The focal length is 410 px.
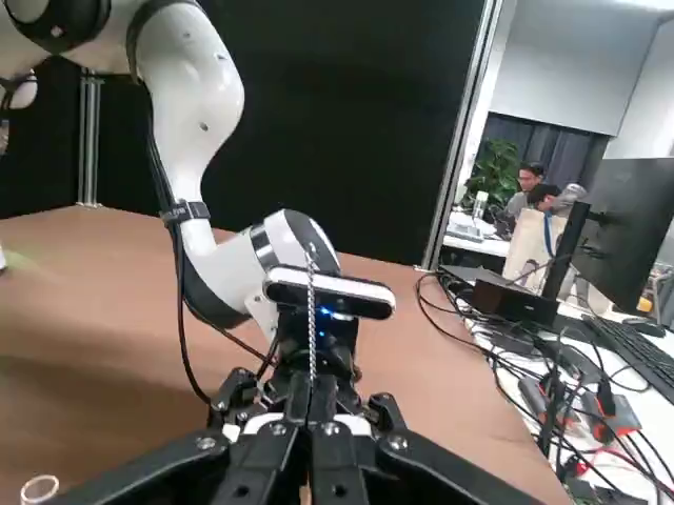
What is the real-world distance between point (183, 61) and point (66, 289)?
21.42 inches

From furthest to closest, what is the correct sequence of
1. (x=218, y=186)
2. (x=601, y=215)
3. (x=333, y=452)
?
(x=218, y=186), (x=601, y=215), (x=333, y=452)

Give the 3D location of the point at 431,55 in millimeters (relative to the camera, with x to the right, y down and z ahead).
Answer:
(283, -609, 1240)

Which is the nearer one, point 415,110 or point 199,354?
point 199,354

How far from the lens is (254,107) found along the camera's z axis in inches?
51.16

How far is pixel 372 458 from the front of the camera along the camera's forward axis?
0.347 feet

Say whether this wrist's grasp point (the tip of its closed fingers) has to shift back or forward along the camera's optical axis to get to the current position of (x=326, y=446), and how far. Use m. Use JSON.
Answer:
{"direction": "back", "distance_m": 0.054}

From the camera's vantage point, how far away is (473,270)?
4.347 ft

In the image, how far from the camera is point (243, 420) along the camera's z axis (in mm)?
272

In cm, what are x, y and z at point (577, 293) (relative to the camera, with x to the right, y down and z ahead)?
(80.3, 13.0, 136.0)

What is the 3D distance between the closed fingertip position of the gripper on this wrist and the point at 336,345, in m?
0.17

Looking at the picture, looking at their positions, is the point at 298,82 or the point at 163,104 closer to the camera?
the point at 163,104

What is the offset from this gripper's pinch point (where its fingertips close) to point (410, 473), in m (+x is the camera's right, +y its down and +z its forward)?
(0.025, -0.004, -0.062)

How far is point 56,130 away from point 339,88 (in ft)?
2.87

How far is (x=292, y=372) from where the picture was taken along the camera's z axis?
0.991 feet

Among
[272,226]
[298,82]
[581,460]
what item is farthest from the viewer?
[298,82]

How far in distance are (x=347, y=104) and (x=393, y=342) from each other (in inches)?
31.80

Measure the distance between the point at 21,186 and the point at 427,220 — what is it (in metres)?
1.21

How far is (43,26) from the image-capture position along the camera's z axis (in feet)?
1.49

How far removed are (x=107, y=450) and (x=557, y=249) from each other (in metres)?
1.14

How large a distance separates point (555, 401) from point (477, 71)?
1.02 meters

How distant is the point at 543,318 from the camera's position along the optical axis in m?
1.03

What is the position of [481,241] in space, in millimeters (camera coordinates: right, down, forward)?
(830, -74, 2361)

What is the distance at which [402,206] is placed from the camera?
1360 mm

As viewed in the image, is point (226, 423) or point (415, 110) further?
point (415, 110)

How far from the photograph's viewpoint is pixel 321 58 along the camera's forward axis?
1.25m

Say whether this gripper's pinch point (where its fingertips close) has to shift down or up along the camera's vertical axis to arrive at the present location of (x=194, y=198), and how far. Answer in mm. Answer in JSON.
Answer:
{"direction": "up", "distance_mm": 113}
